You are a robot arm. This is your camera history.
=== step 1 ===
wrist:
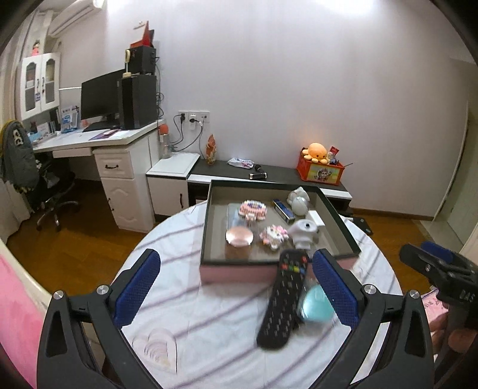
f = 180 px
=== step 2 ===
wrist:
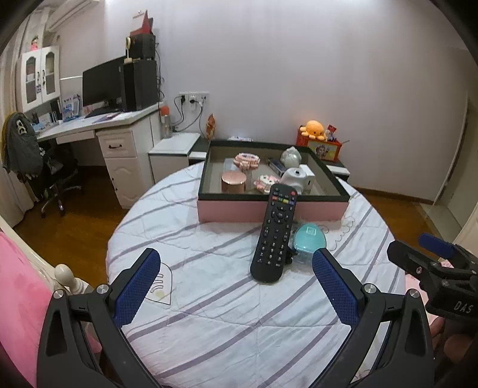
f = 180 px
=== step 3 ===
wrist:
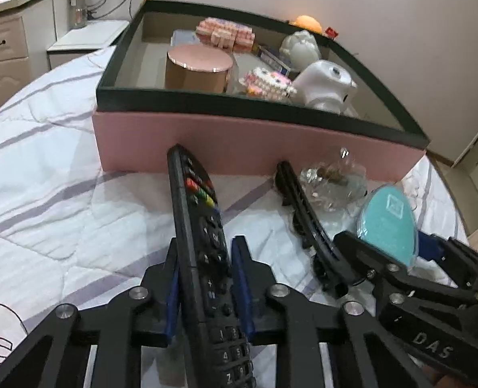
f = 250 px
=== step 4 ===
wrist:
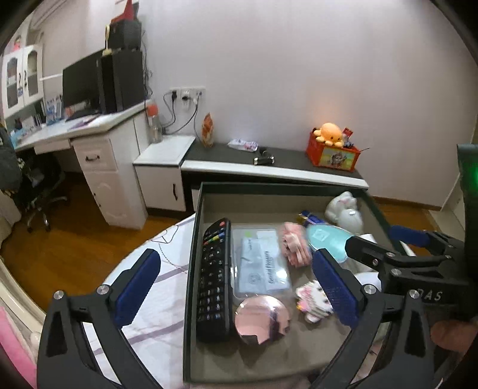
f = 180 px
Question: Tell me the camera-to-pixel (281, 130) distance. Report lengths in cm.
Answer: 116.6

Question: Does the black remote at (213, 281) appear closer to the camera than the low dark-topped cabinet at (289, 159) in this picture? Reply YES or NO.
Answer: YES

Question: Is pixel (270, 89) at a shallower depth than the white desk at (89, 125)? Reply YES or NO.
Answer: NO

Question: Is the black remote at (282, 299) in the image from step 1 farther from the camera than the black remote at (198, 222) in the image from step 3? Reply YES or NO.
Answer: YES

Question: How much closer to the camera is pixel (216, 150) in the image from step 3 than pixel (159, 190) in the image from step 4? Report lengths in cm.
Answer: 92.2

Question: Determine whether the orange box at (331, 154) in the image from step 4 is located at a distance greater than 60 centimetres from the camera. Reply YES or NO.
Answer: YES

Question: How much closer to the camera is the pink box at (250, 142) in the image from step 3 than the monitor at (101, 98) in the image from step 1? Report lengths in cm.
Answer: 88.8

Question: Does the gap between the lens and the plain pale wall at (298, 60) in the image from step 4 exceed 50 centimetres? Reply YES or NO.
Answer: YES

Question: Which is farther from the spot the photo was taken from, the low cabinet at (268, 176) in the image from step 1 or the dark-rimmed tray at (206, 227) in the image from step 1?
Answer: low cabinet

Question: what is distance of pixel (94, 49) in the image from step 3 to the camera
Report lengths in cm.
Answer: 74.3

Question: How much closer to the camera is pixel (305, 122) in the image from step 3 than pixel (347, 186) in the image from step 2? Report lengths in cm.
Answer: 28.8

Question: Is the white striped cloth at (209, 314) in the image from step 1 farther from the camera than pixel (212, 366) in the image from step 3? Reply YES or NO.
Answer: YES

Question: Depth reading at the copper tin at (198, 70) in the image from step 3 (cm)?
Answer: 13.5

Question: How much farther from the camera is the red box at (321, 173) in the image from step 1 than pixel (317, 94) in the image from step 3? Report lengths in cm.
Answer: 103.0

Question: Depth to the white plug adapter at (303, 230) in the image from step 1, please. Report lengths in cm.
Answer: 31.3

